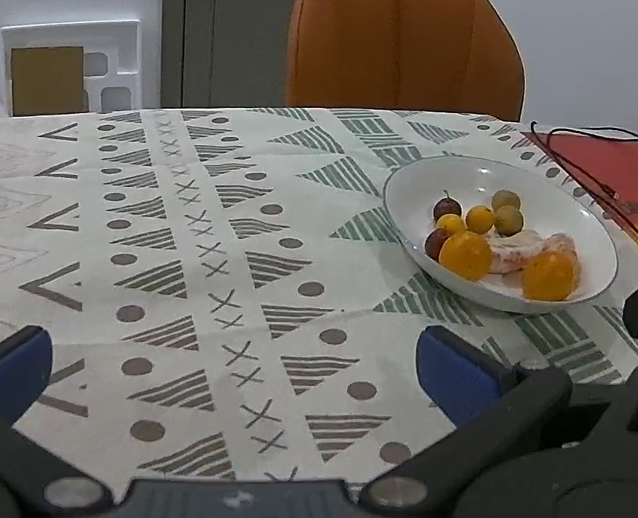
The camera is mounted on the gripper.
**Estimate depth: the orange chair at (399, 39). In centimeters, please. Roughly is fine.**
It's roughly 91 centimeters from the lens.

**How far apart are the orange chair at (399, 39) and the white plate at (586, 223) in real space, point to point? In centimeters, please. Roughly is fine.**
That's roughly 58 centimeters.

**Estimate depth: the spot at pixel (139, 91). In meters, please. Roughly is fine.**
1.69 meters, roughly.

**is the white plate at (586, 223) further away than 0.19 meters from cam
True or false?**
True

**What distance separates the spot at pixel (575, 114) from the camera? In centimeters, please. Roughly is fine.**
About 121 centimeters from the camera.

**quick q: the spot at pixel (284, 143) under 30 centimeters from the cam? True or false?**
False

